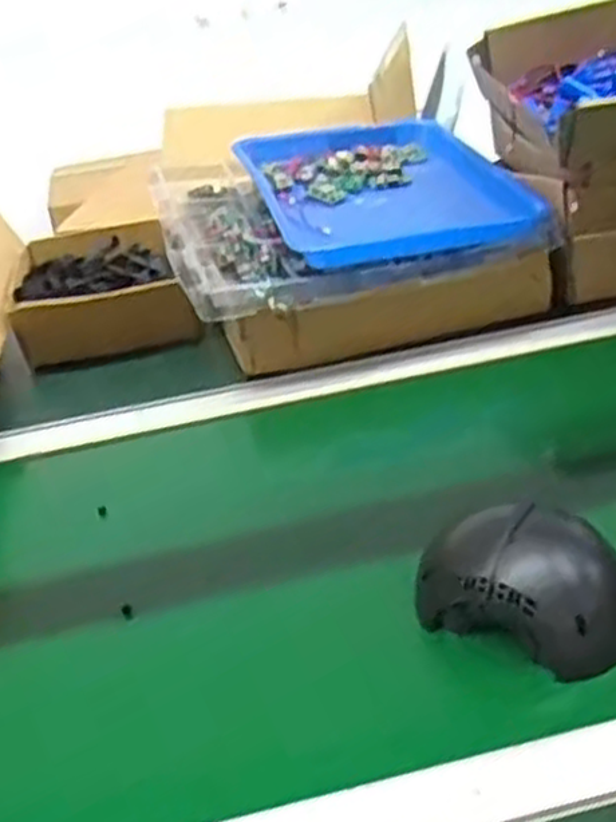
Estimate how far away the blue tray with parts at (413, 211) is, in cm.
100.3
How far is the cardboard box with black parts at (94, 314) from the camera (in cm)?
102.1
